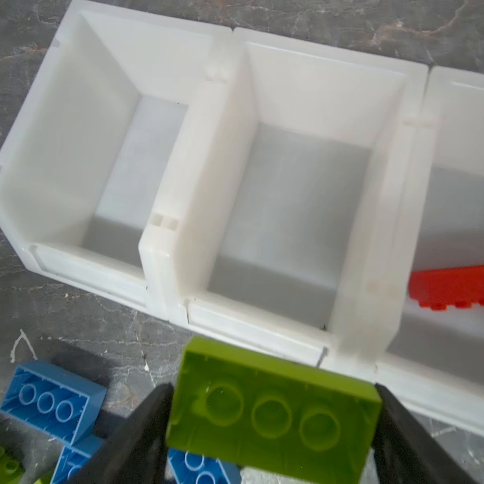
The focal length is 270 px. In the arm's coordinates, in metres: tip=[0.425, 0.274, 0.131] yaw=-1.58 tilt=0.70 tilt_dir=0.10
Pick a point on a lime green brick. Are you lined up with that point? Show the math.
Lime green brick: at (270, 398)
Spot straight below the gripper: (268, 396)
Gap right in the image ≈ 0.002 m
Gap up in the image ≈ 0.003 m
Image right, in the arm's axes = (cos(yaw), sin(yaw)) = (cos(-1.58), sin(-1.58)) = (-0.009, -1.000)
Image up, in the arm's axes = (-sin(yaw), cos(yaw)) = (1.000, -0.009)
Move = gap right * image right + gap up * image up = 0.002 * (-0.009, -1.000) + 0.003 * (1.000, -0.009) = (0.003, -0.002) m
New position = tip + move = (0.425, 0.274) + (0.003, -0.002) = (0.428, 0.272) m
Length of the move = sqrt(0.003^2 + (-0.002)^2) = 0.004 m
Lined up (within 0.02 m)? 0.004 < 0.02, so yes
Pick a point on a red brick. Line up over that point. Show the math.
Red brick: at (471, 282)
Spot straight below the gripper: (268, 396)
Gap right in the image ≈ 0.123 m
Gap up in the image ≈ 0.043 m
Image right, in the arm's axes = (cos(yaw), sin(yaw)) = (cos(-1.58), sin(-1.58)) = (-0.009, -1.000)
Image up, in the arm's axes = (-sin(yaw), cos(yaw)) = (1.000, -0.009)
Move = gap right * image right + gap up * image up = 0.123 * (-0.009, -1.000) + 0.043 * (1.000, -0.009) = (0.042, -0.123) m
New position = tip + move = (0.425, 0.274) + (0.042, -0.123) = (0.467, 0.151) m
Length of the move = sqrt(0.042^2 + (-0.123)^2) = 0.130 m
Already lined up (within 0.02 m)? 0.130 >= 0.02, so no
